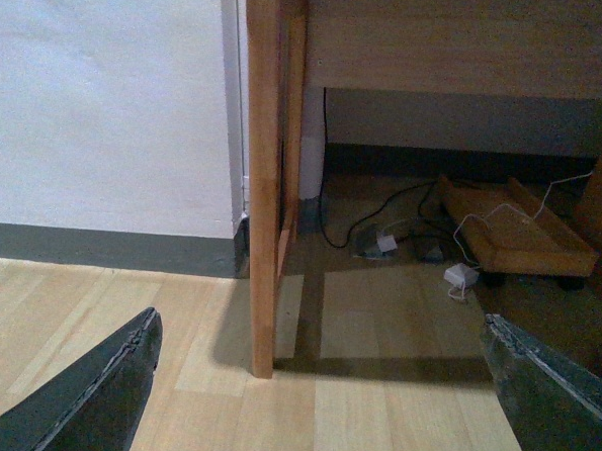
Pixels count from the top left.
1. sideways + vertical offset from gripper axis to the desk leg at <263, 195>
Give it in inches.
The gripper should go 1.4 in to the left and 5.5 in down.
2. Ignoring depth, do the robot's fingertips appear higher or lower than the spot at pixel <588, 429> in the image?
In the image, the robot's fingertips appear higher than the spot at pixel <588, 429>.
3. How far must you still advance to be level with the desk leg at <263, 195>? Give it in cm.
40.5 cm or so.
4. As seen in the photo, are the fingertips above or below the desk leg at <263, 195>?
The fingertips appear below the desk leg at <263, 195> in the photo.
